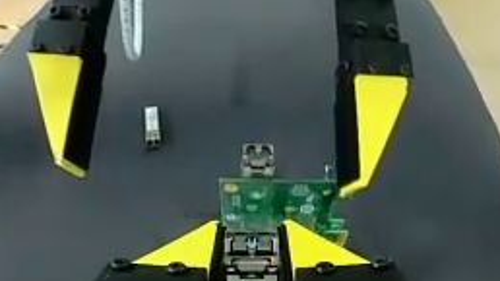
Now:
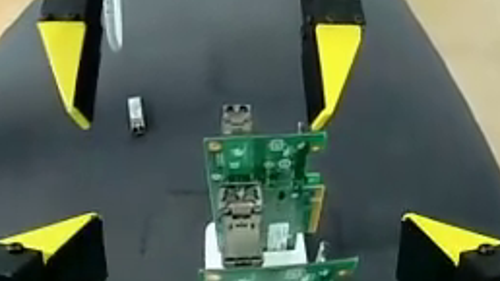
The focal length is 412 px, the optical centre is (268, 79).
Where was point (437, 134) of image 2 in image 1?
[466, 165]
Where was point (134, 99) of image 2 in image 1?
[151, 109]
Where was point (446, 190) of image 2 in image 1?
[472, 227]
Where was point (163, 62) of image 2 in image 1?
[184, 71]
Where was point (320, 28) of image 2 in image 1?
[360, 79]
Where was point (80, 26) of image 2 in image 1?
[75, 60]
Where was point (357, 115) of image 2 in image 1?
hidden
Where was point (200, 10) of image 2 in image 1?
[227, 16]
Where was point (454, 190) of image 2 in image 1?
[480, 227]
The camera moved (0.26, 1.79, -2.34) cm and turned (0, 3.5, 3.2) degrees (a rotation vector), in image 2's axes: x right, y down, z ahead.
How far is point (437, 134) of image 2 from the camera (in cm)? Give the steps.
Same point in image 1: (466, 165)
Lens distortion: too large to triangulate
Depth ≈ 41.3 cm
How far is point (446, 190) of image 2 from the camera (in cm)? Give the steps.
Same point in image 1: (472, 227)
Lens distortion: too large to triangulate
Depth ≈ 35.2 cm
